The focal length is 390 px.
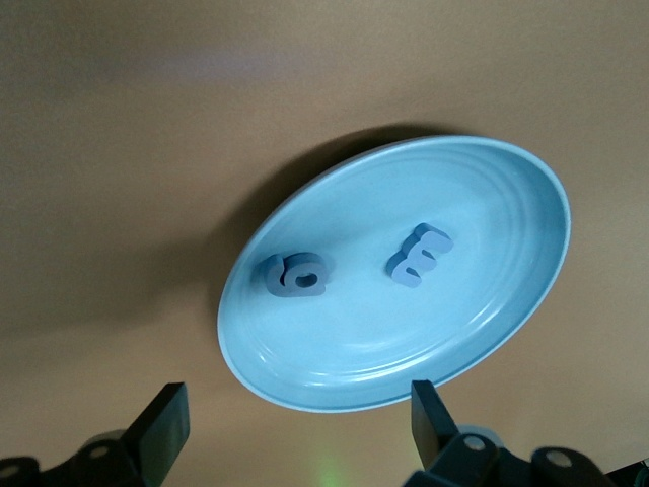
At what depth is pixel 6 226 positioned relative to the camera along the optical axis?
156 mm

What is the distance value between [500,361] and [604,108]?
0.216 meters

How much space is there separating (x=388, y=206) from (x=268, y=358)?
11.1 cm

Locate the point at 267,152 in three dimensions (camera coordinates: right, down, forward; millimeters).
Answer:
(-25, -39, 165)

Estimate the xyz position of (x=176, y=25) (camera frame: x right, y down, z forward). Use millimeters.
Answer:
(-50, -74, 130)

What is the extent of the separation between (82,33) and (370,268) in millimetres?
160

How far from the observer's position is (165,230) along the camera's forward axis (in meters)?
0.175

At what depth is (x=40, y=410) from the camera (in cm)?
22.4

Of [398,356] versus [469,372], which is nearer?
[398,356]

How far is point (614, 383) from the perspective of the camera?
431 mm

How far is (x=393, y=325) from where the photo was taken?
252mm

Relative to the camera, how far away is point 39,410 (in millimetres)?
223

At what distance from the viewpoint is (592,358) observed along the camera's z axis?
1.238 feet

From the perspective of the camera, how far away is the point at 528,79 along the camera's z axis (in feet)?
0.578

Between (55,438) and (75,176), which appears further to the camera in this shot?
(55,438)

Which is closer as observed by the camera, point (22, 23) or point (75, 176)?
point (22, 23)

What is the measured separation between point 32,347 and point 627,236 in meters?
0.367

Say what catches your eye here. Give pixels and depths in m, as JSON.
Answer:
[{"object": "blue plate", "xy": [305, 360], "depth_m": 0.244}]
